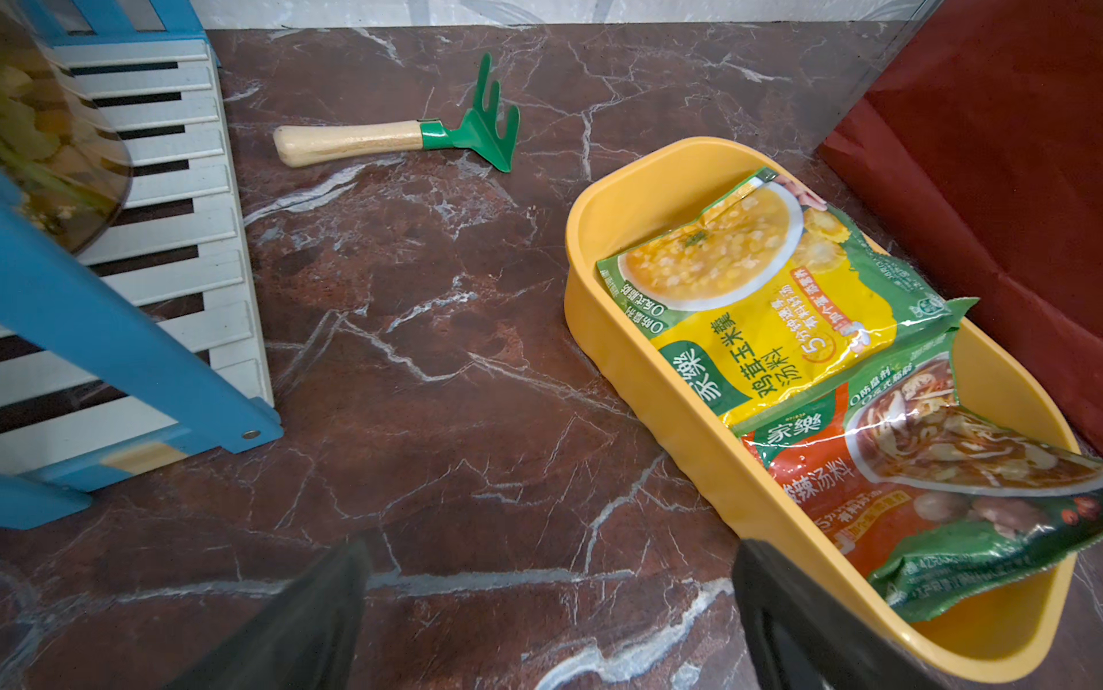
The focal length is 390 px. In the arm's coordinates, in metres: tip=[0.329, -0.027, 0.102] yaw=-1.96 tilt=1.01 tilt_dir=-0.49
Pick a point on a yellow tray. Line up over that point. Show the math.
Yellow tray: pixel (990, 638)
Spot straight below the gripper: (518, 574)
Offset right in the picture ~ 0.165 m
Offset up in the picture ~ -0.021 m
Picture right, in the arm's axes = (cos(yaw), sin(yaw)) = (cos(-1.96), sin(-1.96)) = (-0.379, -0.925)
Picture up, in the arm's axes = (-sin(yaw), cos(yaw)) = (0.925, -0.379)
Move = offset right * picture right + offset up * picture up = 0.165 * (-0.379, -0.925) + (-0.021) * (0.925, -0.379) = (-0.082, -0.145) m
Goal = tip + move = (0.329, -0.027) + (-0.082, -0.145) = (0.247, -0.172) m
Length of the move = sqrt((-0.082)**2 + (-0.145)**2) = 0.167 m
Lined up before the move (within 0.02 m)? 0.167 >= 0.02, so no
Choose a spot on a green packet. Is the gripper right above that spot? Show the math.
Green packet: pixel (764, 298)
Spot straight below the gripper: (518, 574)
Offset right in the picture ~ 0.115 m
Offset up in the picture ~ 0.112 m
Picture right, in the arm's axes = (cos(yaw), sin(yaw)) = (cos(-1.96), sin(-1.96)) = (-0.379, -0.925)
Picture up, in the arm's axes = (-sin(yaw), cos(yaw)) = (0.925, -0.379)
Move = offset right * picture right + offset up * picture up = 0.115 * (-0.379, -0.925) + 0.112 * (0.925, -0.379) = (0.060, -0.149) m
Goal = tip + move = (0.329, -0.027) + (0.060, -0.149) = (0.389, -0.176) m
Length of the move = sqrt(0.060**2 + (-0.149)**2) = 0.161 m
Lined up (within 0.02 m)? 0.161 >= 0.02, so no
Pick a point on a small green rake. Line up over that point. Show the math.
Small green rake: pixel (304, 145)
Spot straight below the gripper: (518, 574)
Offset right in the picture ~ -0.142 m
Offset up in the picture ~ 0.215 m
Picture right, in the arm's axes = (cos(yaw), sin(yaw)) = (cos(-1.96), sin(-1.96)) = (-0.379, -0.925)
Picture up, in the arm's axes = (-sin(yaw), cos(yaw)) = (0.925, -0.379)
Move = offset right * picture right + offset up * picture up = -0.142 * (-0.379, -0.925) + 0.215 * (0.925, -0.379) = (0.253, 0.050) m
Goal = tip + move = (0.329, -0.027) + (0.253, 0.050) = (0.582, 0.023) m
Length of the move = sqrt(0.253**2 + 0.050**2) = 0.258 m
Lined up before the move (within 0.02 m)? 0.258 >= 0.02, so no
